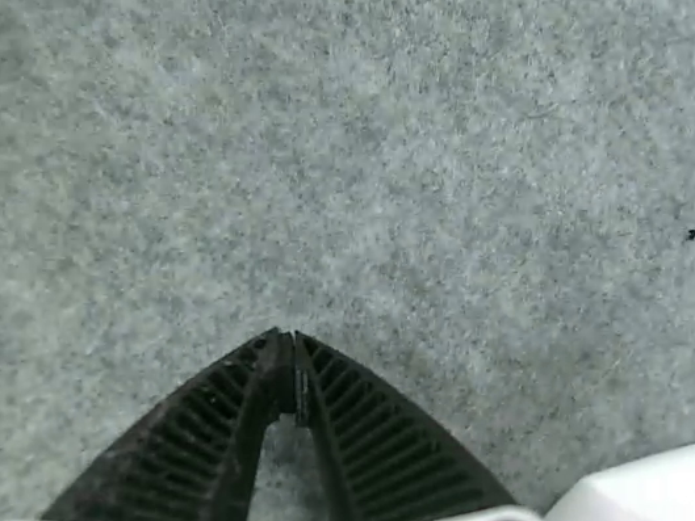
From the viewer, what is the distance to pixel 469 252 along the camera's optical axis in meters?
0.14

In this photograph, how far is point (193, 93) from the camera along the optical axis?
133 millimetres

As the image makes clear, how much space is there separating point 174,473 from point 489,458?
83 millimetres

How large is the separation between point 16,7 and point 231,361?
89 mm

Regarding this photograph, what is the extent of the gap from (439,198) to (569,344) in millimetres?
49

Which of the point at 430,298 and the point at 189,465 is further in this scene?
the point at 430,298

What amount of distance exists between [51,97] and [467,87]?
0.10 metres

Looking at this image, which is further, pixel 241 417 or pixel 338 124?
pixel 338 124

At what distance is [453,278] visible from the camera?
0.14m

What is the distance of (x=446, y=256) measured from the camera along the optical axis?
14.3 centimetres

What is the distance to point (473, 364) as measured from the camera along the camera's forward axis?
0.14 m

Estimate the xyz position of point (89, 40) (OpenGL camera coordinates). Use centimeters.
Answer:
(-5.6, 4.8, -13.0)

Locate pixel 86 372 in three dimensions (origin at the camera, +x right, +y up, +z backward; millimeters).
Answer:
(-55, -24, -126)

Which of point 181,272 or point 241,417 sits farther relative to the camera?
point 181,272

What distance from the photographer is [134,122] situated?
0.428 ft

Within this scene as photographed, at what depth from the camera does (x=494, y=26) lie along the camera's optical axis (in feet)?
0.49

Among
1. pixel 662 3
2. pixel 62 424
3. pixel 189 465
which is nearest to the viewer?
pixel 189 465

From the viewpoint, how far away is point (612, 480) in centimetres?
14.5

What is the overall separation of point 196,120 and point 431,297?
0.07 m

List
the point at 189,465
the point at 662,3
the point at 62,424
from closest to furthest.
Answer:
the point at 189,465, the point at 62,424, the point at 662,3

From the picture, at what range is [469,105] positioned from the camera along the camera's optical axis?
0.481 ft

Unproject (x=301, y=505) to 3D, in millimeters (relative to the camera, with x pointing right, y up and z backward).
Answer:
(-10, -55, -133)

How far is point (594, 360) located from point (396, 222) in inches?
2.43
